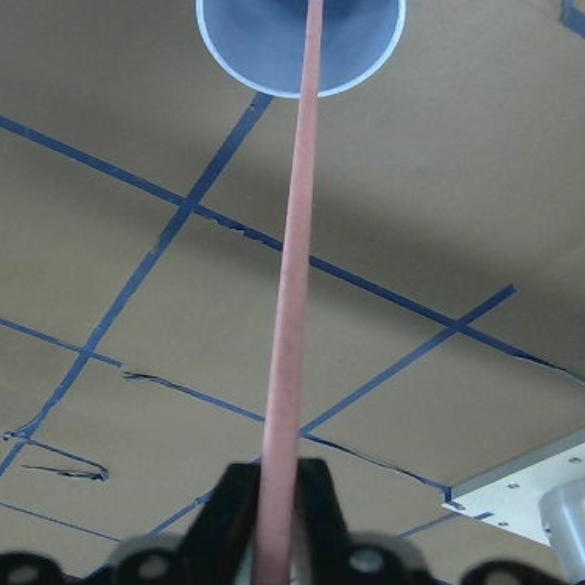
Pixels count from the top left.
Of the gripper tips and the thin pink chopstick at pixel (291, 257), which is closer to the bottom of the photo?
The gripper tips are closer to the bottom edge than the thin pink chopstick at pixel (291, 257).
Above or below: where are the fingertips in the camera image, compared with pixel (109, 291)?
In the camera image, the fingertips are below pixel (109, 291).
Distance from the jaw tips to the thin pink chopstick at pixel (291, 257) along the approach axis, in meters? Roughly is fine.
Depth-wise, along the approach, the thin pink chopstick at pixel (291, 257) lies in front of the fingers by 0.03 meters.
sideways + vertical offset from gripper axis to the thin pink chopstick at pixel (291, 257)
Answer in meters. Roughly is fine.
The alignment correction needed for the thin pink chopstick at pixel (291, 257) in the gripper's frame is 0.01 meters right and 0.05 meters up.
